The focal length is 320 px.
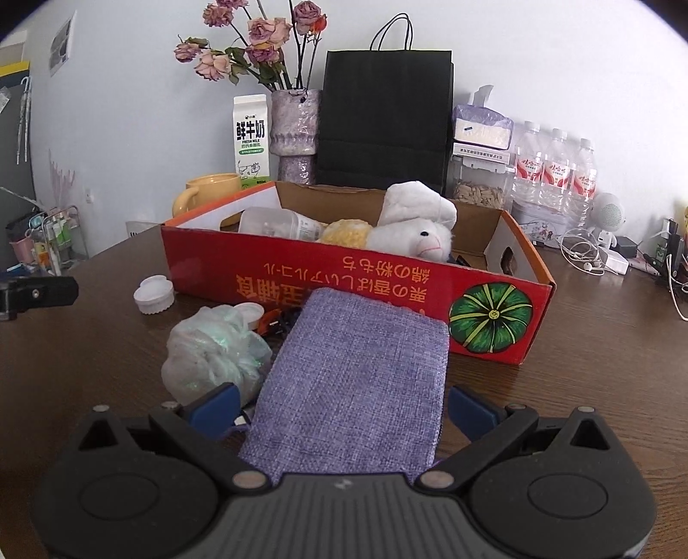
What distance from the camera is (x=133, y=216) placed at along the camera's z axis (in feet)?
3.483

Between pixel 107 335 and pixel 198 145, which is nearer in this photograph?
pixel 107 335

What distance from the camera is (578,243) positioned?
0.474 metres

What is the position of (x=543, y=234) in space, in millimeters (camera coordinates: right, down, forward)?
(349, -134, 475)

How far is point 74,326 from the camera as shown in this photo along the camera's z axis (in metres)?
0.235

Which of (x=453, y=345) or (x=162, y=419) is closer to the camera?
(x=162, y=419)

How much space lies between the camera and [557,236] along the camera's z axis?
0.470 metres

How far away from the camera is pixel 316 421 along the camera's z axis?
0.467ft

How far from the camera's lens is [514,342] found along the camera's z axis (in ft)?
0.677

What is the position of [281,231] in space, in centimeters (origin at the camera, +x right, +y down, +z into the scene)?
(-5.9, -7.4, 28.7)

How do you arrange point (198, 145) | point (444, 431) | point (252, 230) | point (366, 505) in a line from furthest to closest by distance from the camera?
point (198, 145), point (252, 230), point (444, 431), point (366, 505)

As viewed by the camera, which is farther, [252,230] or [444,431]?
[252,230]

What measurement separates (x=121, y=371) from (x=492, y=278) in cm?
26.8

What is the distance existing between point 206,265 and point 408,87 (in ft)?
1.566

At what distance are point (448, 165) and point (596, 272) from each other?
325mm

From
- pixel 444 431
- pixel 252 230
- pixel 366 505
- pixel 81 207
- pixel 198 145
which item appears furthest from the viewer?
pixel 81 207

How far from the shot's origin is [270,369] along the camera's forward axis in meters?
0.174

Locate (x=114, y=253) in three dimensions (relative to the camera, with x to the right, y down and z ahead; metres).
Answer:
(-0.353, -0.087, 0.392)

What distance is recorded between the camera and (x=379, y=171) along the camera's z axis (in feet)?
1.849

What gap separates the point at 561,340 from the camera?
24.8cm

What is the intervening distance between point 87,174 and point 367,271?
166.1 cm

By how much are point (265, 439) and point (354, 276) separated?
0.409ft

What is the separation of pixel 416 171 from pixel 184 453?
577 mm
